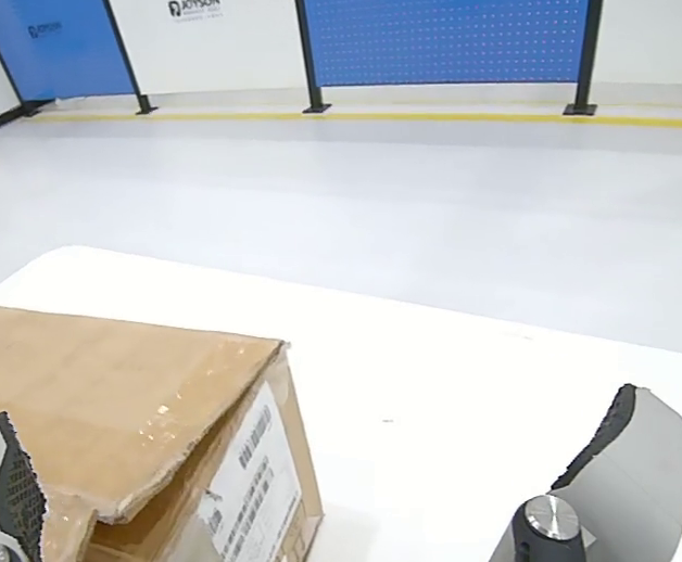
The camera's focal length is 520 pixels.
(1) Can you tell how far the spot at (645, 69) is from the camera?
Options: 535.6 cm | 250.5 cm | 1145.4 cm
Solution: 250.5 cm
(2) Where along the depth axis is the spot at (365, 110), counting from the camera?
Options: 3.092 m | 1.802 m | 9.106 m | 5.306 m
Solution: 3.092 m
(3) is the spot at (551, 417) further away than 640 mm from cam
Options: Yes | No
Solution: No
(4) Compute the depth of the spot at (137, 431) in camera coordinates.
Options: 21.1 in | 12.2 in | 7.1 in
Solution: 7.1 in
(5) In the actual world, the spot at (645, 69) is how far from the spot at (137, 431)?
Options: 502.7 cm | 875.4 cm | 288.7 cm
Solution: 288.7 cm
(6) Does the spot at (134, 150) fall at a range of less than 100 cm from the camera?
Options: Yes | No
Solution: No
